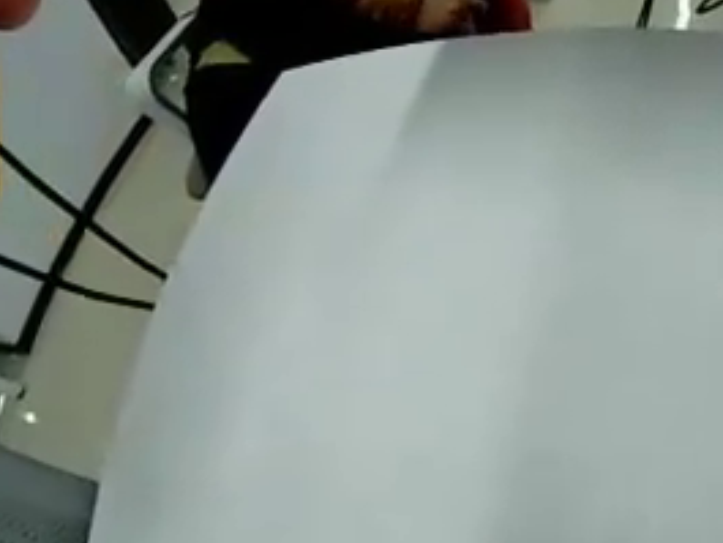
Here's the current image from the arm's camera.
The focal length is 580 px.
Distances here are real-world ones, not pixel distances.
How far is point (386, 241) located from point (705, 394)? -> Estimated: 13.1 centimeters.
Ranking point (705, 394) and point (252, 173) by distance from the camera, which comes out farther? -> It's point (252, 173).
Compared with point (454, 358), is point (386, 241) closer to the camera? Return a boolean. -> False
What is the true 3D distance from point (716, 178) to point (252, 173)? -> Somewhere around 21.7 centimeters.
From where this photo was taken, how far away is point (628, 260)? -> 17.7 centimeters, roughly.
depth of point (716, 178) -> Roughly 18.4 centimeters.
